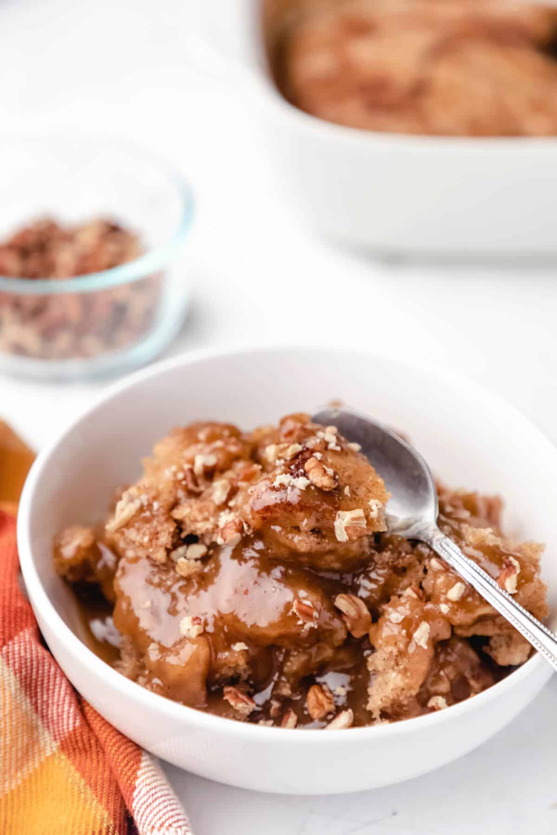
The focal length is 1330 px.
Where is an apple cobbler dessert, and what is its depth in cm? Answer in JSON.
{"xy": [290, 584], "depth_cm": 35.2}
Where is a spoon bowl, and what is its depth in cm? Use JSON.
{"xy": [392, 471], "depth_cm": 38.6}
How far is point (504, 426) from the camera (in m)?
0.403
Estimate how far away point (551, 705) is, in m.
0.375
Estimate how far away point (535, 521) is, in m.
0.391
